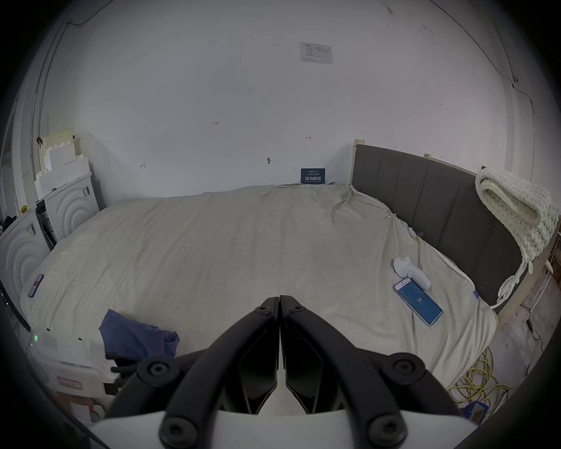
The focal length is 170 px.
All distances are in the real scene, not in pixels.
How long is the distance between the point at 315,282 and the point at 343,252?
0.153 m

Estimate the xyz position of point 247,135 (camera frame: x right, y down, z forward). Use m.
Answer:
(-0.217, -0.579, 1.021)

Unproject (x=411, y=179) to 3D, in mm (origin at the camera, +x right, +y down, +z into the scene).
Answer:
(529, -182, 550)

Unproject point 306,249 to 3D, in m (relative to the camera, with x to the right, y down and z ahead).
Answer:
(0.079, 0.078, 0.526)

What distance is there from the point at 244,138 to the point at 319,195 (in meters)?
0.614

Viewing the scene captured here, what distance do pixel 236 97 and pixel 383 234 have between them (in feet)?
3.691

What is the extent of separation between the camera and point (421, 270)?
1.195 ft

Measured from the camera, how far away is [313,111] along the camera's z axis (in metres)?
0.973

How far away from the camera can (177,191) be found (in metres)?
1.134

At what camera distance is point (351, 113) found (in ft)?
3.225

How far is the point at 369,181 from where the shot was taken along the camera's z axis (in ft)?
2.883

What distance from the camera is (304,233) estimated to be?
0.607 m

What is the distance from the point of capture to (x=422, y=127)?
3.311 feet

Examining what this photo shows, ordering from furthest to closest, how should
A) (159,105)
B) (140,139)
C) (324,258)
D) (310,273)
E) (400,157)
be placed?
(140,139) > (159,105) > (400,157) > (324,258) > (310,273)

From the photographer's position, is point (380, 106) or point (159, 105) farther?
point (380, 106)

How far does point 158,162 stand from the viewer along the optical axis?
1017 millimetres

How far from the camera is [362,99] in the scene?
3.047ft

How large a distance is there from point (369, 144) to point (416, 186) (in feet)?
2.437

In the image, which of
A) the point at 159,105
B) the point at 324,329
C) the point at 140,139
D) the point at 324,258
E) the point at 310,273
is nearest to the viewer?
the point at 324,329

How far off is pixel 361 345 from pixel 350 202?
687 mm

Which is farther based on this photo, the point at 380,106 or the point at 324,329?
the point at 380,106

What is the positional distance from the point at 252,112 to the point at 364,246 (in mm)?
1011

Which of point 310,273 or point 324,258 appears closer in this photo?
point 310,273
